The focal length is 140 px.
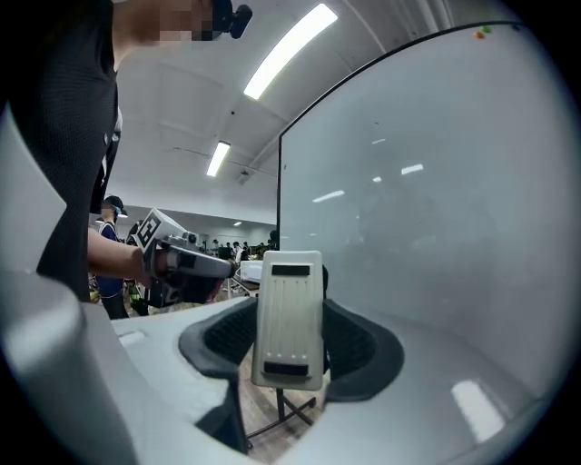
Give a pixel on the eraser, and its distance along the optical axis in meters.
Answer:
[291, 312], 0.092 meters

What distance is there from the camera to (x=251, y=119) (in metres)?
2.210

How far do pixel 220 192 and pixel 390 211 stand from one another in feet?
15.079

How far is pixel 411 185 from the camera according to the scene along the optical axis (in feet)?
0.652

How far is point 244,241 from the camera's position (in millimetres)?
5196

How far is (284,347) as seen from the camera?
0.269ft

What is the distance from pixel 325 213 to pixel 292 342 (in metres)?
0.319

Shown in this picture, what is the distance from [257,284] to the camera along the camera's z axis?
151.2 centimetres

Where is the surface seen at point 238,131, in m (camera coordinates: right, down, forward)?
(-1.134, -2.152, 2.472)

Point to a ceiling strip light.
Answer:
(285, 51)

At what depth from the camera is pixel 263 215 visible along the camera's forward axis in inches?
193.55

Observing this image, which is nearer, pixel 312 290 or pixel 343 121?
pixel 312 290

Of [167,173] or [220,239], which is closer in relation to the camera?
[167,173]

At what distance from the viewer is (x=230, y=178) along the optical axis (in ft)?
13.486

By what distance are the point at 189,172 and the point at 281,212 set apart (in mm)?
4400

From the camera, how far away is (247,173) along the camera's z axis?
2.990 metres

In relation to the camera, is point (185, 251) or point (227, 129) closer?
point (185, 251)

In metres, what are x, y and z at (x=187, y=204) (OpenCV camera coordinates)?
(-2.991, -0.760, 3.390)

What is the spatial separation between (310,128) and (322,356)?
0.602m
